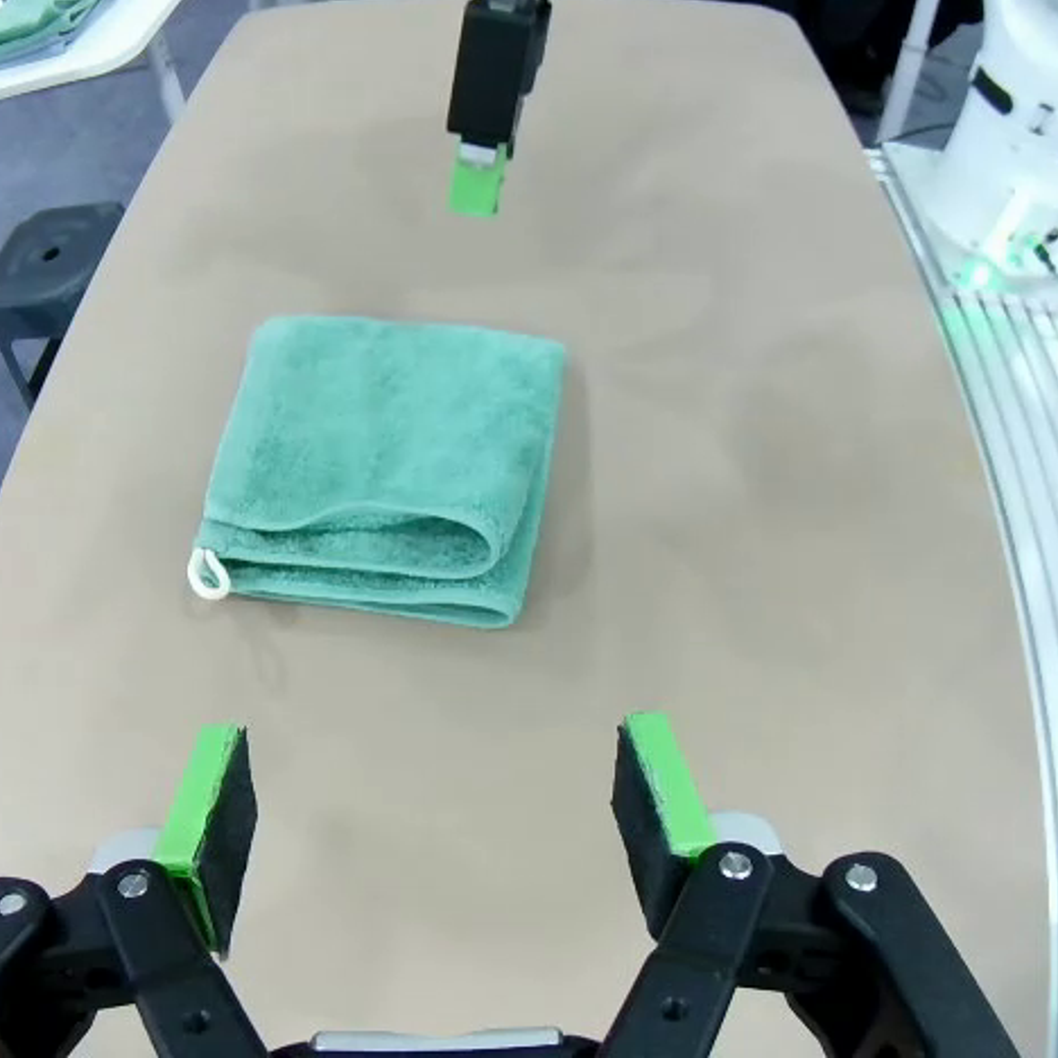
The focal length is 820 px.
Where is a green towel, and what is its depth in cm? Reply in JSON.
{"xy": [378, 480], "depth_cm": 42.9}
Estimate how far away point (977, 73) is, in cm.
55.6
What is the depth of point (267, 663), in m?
0.396
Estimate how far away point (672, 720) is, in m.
0.363
